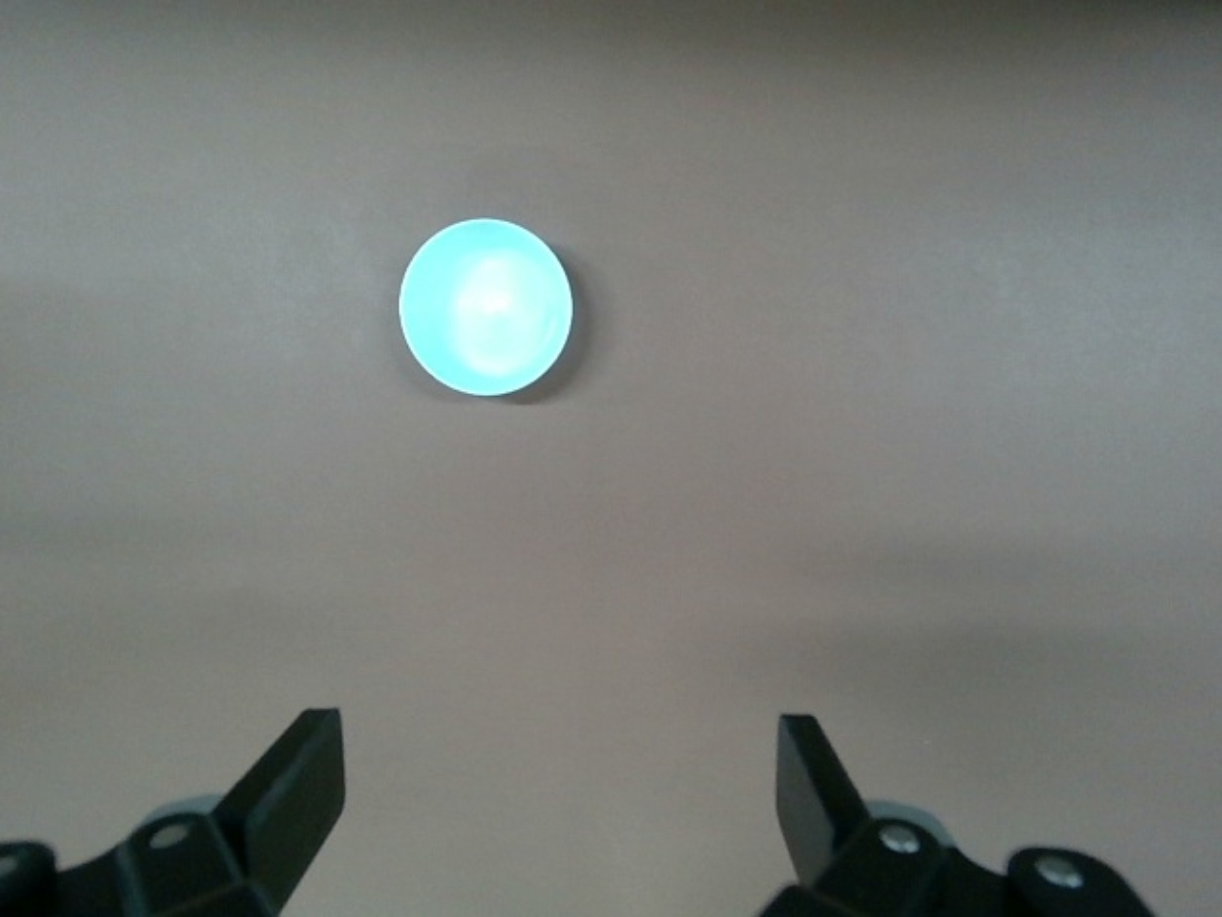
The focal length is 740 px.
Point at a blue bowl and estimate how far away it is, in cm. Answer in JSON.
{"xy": [485, 308], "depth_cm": 55.3}
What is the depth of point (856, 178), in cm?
53.4
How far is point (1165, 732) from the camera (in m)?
0.569
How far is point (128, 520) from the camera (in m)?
0.585
